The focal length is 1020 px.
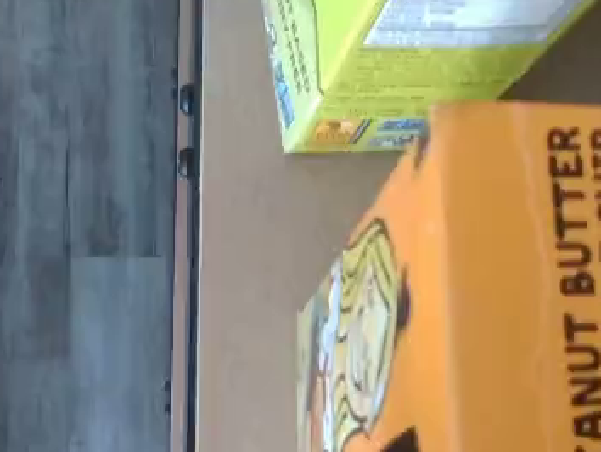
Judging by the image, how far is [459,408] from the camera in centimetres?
12.2

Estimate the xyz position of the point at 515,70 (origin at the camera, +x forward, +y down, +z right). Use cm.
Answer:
(24.2, -3.6, 5.0)

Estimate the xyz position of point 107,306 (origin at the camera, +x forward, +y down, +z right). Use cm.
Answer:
(99.7, 7.9, -18.9)

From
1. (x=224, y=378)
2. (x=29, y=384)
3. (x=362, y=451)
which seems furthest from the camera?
(x=29, y=384)

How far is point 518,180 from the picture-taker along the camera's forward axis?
5.15 inches

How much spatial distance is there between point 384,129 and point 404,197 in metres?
0.13

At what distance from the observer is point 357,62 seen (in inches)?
8.95

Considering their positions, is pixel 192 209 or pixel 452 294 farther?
pixel 192 209

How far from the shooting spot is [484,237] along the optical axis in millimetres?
129

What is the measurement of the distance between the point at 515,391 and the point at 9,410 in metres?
0.90

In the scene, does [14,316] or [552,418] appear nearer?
[552,418]

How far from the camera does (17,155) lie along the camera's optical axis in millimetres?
1026

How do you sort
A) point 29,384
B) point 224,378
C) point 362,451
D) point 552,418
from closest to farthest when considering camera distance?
point 552,418 < point 362,451 < point 224,378 < point 29,384

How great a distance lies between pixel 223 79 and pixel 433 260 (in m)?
0.17

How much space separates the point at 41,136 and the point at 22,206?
0.07 meters

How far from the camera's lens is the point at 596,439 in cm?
12.3

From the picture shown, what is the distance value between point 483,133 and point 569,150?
0.01 metres

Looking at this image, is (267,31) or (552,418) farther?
(267,31)

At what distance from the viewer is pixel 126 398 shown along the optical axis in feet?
3.20

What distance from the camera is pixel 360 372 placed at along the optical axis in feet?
0.56

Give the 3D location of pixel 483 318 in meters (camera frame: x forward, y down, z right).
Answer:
(0.126, 0.011, 0.022)

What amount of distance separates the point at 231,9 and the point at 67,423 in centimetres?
73.5

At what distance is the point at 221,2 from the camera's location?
29.9 centimetres
